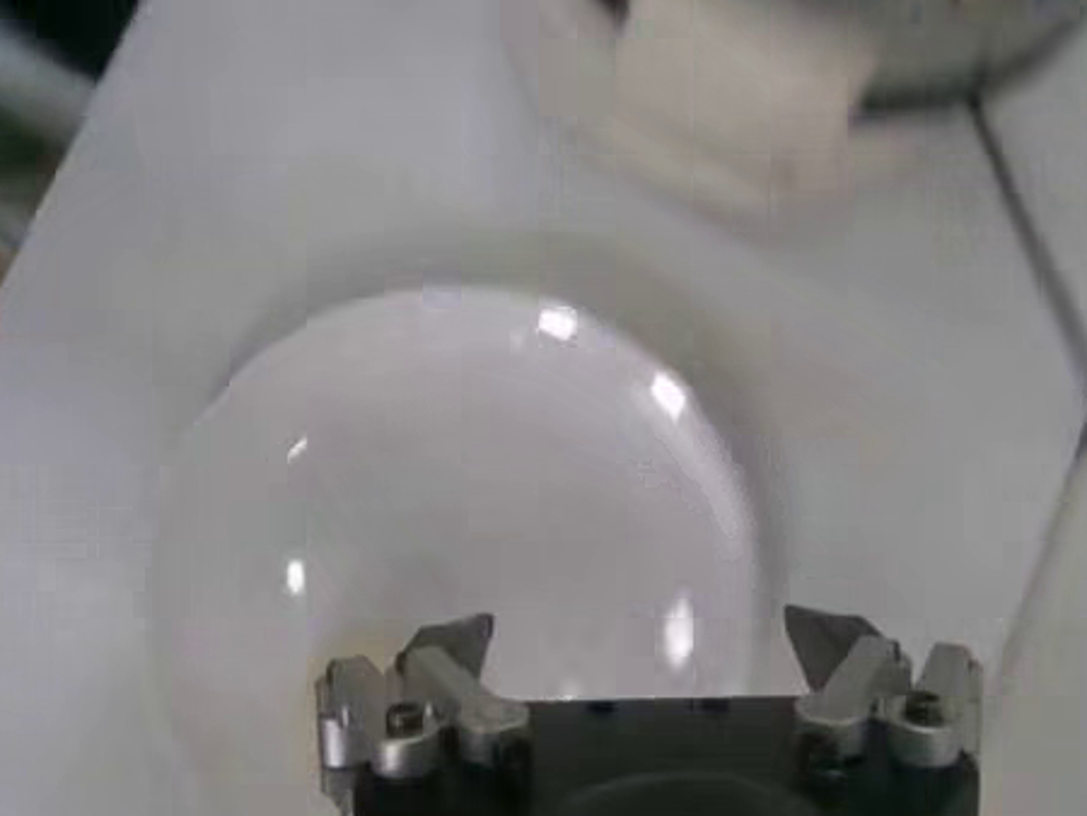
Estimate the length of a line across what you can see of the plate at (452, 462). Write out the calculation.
Physical size ≈ 30.7 cm
Edge pixels: (160, 683), (703, 419)
Size in pixels = sqrt((703 - 160)^2 + (683 - 419)^2) = 604 px
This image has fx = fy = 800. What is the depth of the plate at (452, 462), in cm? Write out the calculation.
Distance = focal length * physical size / size in pixels = 800 * 30.7 / 604 = 40.7 cm
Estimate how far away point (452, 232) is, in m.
0.44
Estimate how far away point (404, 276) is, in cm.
43.3
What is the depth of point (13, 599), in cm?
39.6
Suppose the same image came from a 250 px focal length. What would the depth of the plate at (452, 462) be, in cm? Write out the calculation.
Distance = focal length * physical size / size in pixels = 250 * 30.7 / 604 = 12.7 cm
